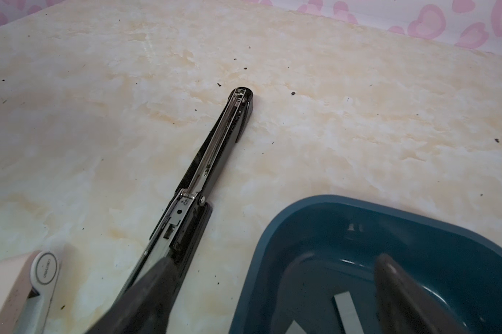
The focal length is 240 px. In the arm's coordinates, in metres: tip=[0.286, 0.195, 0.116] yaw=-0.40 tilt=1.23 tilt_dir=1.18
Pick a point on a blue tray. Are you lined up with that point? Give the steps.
Blue tray: at (321, 244)
Spot straight below the gripper: (272, 317)
Error right in the image ≈ 0.038 m
Error up in the image ≈ 0.041 m
Image right, in the arm's axes = (cos(yaw), sin(yaw)) = (cos(-0.40), sin(-0.40)) = (0.921, -0.389)
Image up, in the arm's axes = (-sin(yaw), cos(yaw)) = (0.389, 0.921)
Move = error right × image right + error up × image up = 0.038 × (0.921, -0.389) + 0.041 × (0.389, 0.921) = (0.051, 0.023) m
Goal = tip + move = (0.286, 0.195) + (0.051, 0.023) = (0.337, 0.218) m
Length of the move = √(0.051² + 0.023²) = 0.056 m
Lined up (within 0.02 m)? 0.056 ≥ 0.02, so no
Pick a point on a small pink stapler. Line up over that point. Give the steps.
Small pink stapler: at (4, 315)
Spot straight below the gripper: (272, 317)
Error right in the image ≈ -0.166 m
Error up in the image ≈ -0.002 m
Image right, in the arm's axes = (cos(yaw), sin(yaw)) = (cos(-0.40), sin(-0.40)) = (0.921, -0.389)
Image up, in the arm's axes = (-sin(yaw), cos(yaw)) = (0.389, 0.921)
Move = error right × image right + error up × image up = -0.166 × (0.921, -0.389) + (-0.002) × (0.389, 0.921) = (-0.154, 0.063) m
Goal = tip + move = (0.286, 0.195) + (-0.154, 0.063) = (0.132, 0.258) m
Length of the move = √((-0.154)² + 0.063²) = 0.166 m
Lined up before moving (within 0.02 m)? 0.166 ≥ 0.02, so no
